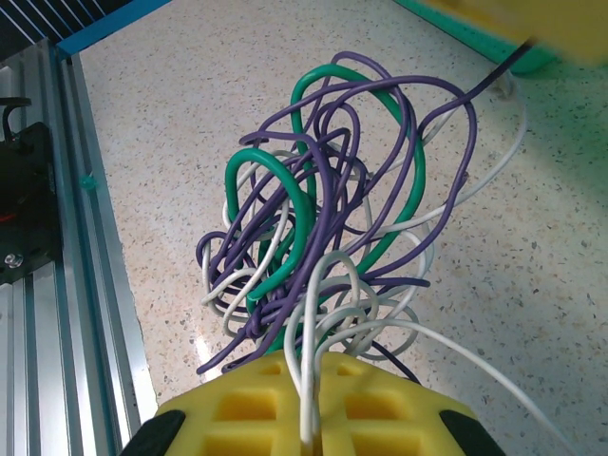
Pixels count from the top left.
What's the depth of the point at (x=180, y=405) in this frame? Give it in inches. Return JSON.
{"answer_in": 2.6}
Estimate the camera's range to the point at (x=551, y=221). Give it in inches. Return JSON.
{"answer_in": 8.9}
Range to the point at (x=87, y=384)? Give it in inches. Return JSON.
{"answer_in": 10.0}
